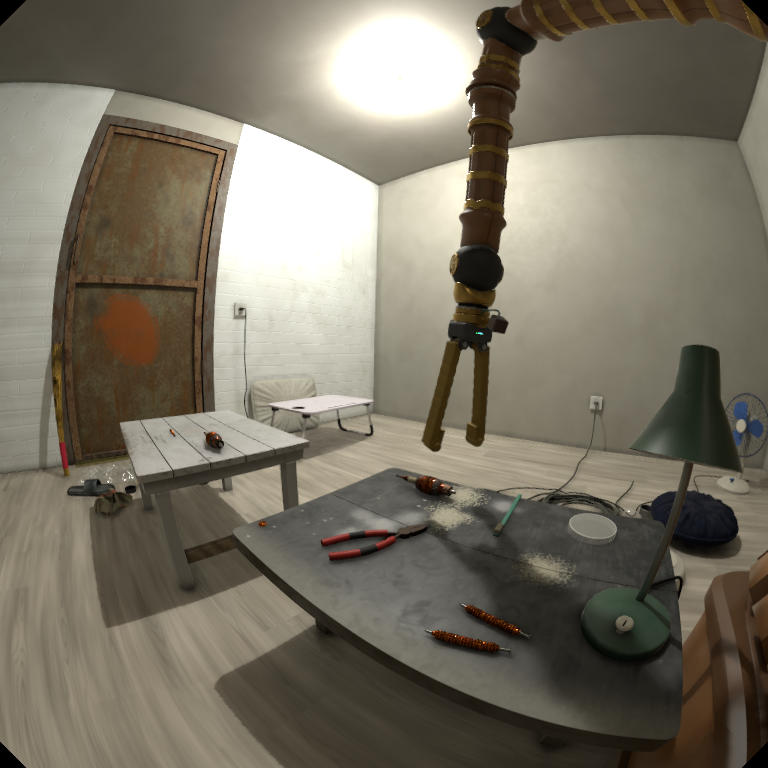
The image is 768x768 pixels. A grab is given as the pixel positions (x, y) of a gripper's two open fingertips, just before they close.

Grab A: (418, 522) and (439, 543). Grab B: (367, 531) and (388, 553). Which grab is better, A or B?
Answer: B

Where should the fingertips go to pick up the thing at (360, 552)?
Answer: [[367, 528], [396, 553]]

